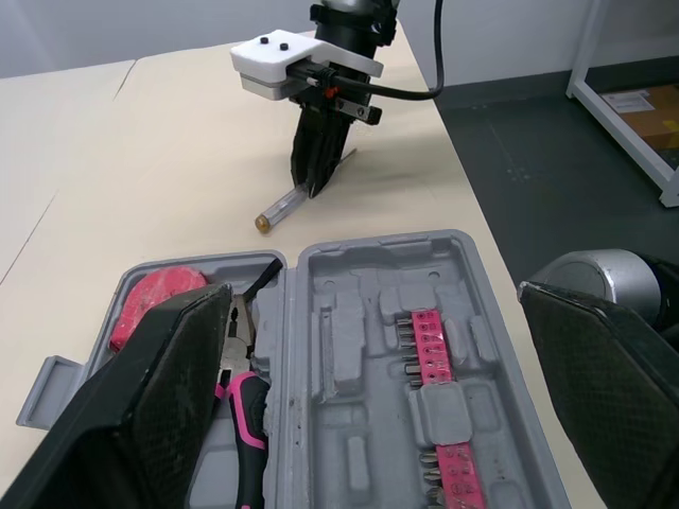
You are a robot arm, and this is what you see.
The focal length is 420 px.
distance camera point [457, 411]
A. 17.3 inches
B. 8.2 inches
B. 8.2 inches

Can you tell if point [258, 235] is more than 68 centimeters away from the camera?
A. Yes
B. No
B. No

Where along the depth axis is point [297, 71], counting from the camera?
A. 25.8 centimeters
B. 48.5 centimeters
A. 25.8 centimeters

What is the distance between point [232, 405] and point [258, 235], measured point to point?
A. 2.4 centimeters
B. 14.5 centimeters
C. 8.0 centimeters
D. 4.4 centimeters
B. 14.5 centimeters

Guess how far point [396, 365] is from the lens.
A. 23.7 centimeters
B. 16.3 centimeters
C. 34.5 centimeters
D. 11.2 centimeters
A. 23.7 centimeters

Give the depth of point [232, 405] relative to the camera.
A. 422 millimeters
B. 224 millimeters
B. 224 millimeters

